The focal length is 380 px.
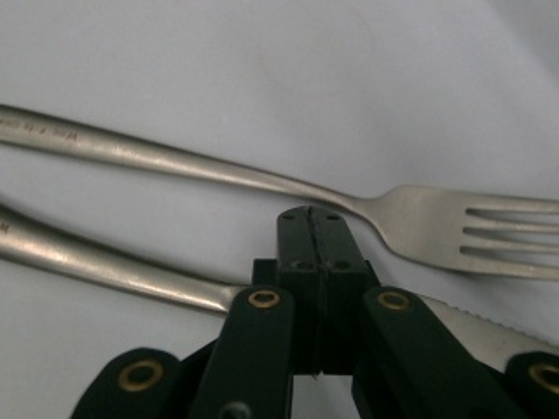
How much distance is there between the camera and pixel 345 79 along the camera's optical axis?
12.5 centimetres

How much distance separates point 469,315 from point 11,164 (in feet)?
0.464

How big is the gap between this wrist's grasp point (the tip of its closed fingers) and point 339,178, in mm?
21

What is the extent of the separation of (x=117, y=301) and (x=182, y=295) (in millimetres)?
20

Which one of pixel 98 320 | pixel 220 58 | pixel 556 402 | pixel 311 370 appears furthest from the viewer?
pixel 220 58

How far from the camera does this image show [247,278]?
109mm

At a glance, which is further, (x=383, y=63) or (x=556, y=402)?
(x=383, y=63)

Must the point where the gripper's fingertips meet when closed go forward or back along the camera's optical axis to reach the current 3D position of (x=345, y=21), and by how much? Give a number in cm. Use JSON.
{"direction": "forward", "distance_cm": 1.8}

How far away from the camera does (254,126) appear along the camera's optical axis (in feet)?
0.398

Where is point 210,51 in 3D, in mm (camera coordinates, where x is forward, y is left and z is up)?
(129, 24, 54)

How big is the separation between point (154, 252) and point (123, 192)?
0.072 feet

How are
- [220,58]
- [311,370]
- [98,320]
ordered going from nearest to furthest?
[311,370], [98,320], [220,58]

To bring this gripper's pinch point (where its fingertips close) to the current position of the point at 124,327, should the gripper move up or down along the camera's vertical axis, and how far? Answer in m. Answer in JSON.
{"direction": "down", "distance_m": 0.027}

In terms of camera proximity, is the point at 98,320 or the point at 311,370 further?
the point at 98,320

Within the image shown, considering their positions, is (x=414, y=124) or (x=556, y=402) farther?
(x=414, y=124)

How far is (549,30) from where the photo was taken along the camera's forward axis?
0.128 m

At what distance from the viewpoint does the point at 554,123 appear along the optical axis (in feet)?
0.394

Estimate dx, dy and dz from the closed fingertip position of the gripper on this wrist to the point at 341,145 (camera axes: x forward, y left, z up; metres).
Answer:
(0.007, -0.014, 0.026)

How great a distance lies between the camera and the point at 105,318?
0.353ft

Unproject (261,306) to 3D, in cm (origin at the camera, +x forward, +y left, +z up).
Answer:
(6.6, 0.3, -1.7)

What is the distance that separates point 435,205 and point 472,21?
68 mm

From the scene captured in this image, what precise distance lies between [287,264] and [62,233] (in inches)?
3.03

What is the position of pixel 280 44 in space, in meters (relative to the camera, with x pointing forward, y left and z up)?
(0.129, 0.000, 0.056)

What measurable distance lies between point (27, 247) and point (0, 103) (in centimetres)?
5.4

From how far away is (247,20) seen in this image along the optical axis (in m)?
0.132

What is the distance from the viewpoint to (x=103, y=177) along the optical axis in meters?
0.118

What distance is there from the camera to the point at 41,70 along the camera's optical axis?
0.420 ft
